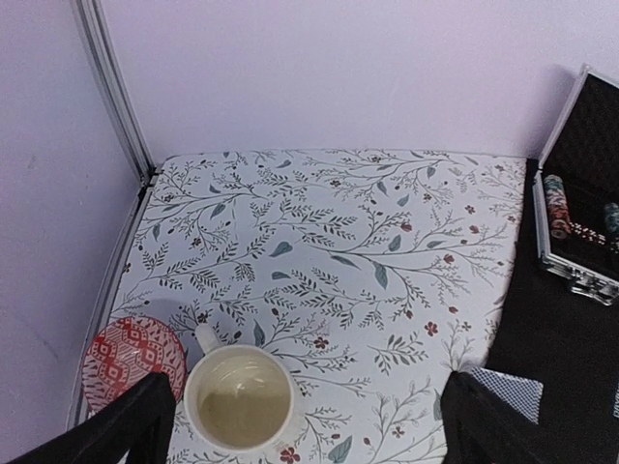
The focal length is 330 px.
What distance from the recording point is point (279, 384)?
25.9 centimetres

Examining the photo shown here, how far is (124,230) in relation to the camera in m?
0.49

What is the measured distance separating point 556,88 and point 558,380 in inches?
18.36

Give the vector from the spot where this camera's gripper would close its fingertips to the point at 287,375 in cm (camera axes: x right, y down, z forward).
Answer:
(-1.5, 6.4, 14.6)

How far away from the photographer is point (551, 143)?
0.44 metres

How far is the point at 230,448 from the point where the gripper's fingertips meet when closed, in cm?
16.8

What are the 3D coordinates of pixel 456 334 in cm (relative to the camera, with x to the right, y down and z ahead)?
(17.2, 12.3, 34.0)

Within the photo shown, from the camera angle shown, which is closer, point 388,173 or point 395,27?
point 395,27

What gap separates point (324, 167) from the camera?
0.52 metres

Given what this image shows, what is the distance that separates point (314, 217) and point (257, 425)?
28.2 centimetres

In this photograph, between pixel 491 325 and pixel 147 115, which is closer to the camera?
pixel 491 325

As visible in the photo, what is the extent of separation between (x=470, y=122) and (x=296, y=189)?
32.1 cm

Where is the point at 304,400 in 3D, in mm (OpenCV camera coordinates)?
(-3, 175, 302)

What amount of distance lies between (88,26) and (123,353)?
0.43m

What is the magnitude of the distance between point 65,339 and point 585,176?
85.8 centimetres

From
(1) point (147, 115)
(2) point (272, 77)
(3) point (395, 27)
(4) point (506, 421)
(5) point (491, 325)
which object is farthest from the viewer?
(1) point (147, 115)

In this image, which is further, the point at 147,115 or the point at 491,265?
the point at 147,115

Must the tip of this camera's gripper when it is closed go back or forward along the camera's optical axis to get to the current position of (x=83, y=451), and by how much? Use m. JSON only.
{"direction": "back", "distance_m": 0.046}

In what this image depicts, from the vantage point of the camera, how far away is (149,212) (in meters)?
0.47

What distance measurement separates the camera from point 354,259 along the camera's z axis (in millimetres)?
410

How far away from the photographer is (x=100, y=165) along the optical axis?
43.0cm

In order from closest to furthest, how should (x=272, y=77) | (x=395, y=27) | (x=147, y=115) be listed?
(x=395, y=27)
(x=272, y=77)
(x=147, y=115)

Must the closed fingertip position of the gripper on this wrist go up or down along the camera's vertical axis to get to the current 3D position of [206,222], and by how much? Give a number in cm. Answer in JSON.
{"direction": "up", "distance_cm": 5.9}

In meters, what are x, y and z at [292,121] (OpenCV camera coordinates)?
(-0.023, -0.170, 0.507)

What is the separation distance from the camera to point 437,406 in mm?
290

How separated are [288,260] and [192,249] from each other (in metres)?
0.13

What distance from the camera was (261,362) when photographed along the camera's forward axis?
26.2 centimetres
